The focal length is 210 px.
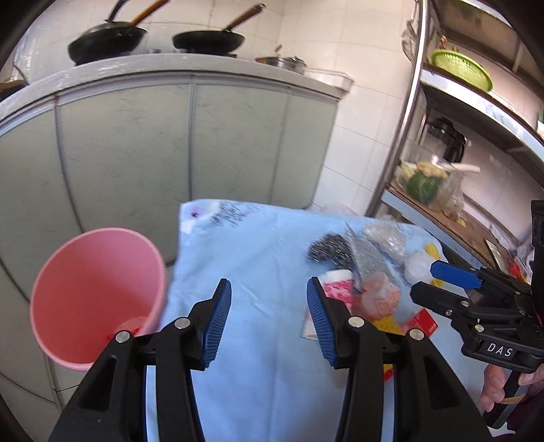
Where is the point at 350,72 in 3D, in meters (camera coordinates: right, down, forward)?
(0.403, -0.798, 0.773)

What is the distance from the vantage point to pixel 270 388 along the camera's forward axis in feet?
0.508

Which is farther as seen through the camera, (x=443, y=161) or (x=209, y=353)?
(x=443, y=161)

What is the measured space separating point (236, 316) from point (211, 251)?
0.101 metres

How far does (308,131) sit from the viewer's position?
0.889 meters

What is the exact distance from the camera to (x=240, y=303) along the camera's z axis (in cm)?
22.6

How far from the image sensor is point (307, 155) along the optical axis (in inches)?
38.90

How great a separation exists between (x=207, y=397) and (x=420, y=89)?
2.406 ft

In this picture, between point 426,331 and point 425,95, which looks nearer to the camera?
point 426,331

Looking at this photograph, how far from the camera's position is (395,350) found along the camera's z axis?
0.205 ft

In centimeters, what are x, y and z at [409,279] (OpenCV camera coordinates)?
(22.5, 7.8, 27.9)

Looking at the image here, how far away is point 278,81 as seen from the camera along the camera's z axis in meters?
0.619

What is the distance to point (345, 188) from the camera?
107.8cm

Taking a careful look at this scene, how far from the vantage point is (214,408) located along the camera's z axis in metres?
0.129

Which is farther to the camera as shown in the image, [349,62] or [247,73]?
[349,62]

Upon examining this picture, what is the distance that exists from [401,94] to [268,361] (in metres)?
1.057

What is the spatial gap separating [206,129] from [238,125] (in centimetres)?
11.7
